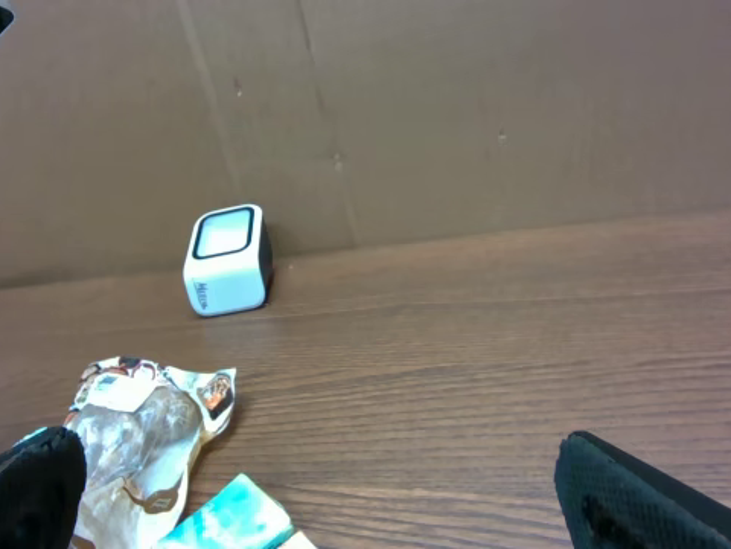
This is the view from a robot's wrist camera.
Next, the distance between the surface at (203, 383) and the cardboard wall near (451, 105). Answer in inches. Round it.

It's about 15 inches.

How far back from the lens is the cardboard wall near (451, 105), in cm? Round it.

Around 55 centimeters.

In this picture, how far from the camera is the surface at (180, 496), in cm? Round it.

Around 32 centimeters.

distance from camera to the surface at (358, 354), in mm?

I'd say 440 millimeters.

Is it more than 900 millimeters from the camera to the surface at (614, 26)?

No

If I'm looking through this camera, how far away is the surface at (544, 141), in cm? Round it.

It's about 55 centimeters away.

